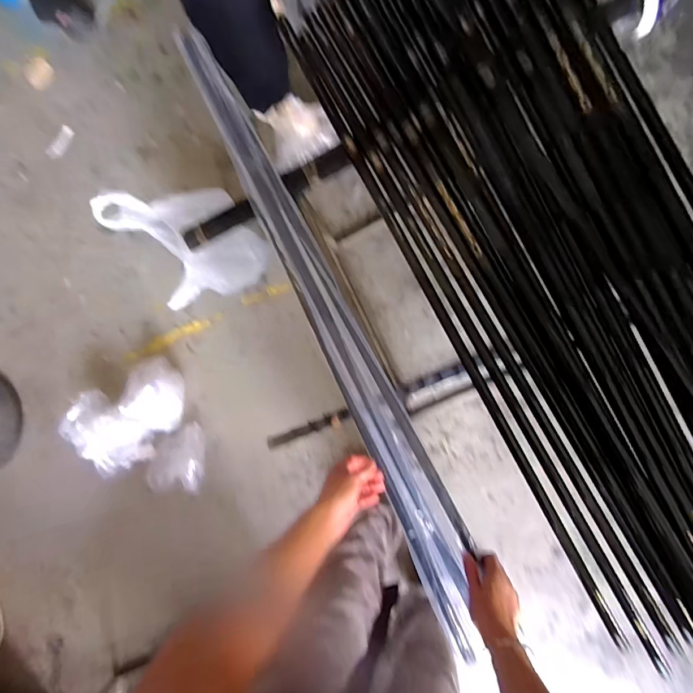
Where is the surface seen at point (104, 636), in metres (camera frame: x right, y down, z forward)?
(-0.802, 0.961, 1.289)

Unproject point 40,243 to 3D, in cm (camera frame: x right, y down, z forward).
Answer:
(-113.2, -38.0, 144.0)

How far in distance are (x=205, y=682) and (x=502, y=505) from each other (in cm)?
99.6

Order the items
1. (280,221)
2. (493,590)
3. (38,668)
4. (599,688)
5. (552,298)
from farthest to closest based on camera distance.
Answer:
(38,668), (599,688), (280,221), (552,298), (493,590)

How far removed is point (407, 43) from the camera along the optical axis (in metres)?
0.690

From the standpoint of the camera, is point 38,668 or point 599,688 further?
point 38,668

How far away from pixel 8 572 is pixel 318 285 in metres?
1.655

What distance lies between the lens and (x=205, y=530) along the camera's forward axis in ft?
4.250

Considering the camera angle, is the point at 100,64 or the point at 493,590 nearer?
the point at 493,590

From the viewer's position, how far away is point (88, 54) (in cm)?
144.2

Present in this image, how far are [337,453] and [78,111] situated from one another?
157.4 cm

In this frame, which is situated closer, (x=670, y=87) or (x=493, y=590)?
(x=493, y=590)

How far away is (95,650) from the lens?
1291 millimetres

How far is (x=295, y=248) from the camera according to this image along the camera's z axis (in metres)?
0.704

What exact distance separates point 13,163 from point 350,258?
4.449 feet

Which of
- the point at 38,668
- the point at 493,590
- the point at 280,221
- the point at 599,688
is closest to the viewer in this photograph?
the point at 493,590

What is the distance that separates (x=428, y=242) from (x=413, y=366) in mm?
582

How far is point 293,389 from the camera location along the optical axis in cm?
122.2

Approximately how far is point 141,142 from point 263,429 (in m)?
1.080

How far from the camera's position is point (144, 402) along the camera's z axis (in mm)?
1187

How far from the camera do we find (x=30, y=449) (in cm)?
139.8

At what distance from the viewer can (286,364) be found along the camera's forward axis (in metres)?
1.227

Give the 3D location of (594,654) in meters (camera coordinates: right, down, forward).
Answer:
(0.650, 0.806, 1.017)
